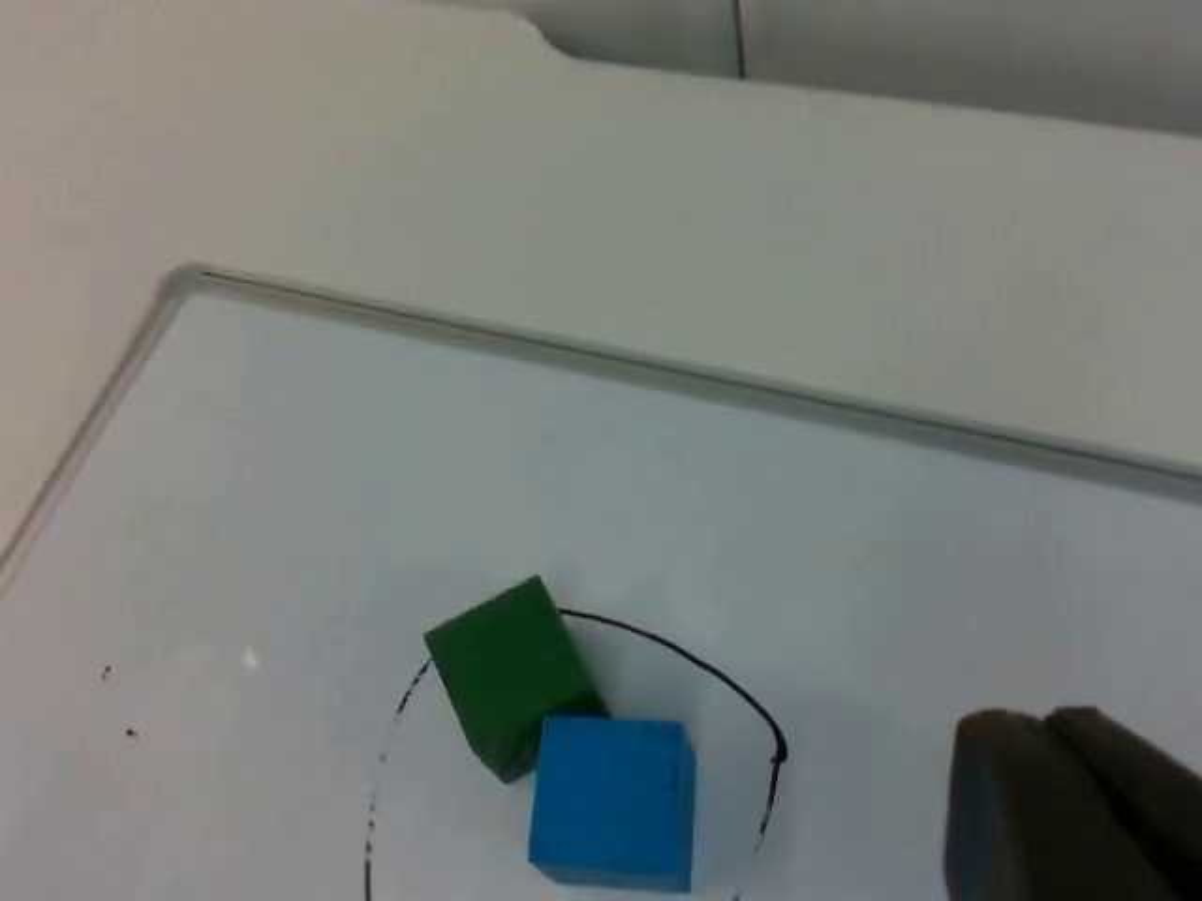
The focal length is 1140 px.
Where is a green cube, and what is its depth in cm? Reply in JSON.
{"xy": [508, 657], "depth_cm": 41.7}
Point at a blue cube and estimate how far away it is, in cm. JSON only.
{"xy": [611, 824], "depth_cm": 38.3}
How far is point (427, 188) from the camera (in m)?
0.610
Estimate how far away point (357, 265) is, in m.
0.595
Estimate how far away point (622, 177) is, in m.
0.585
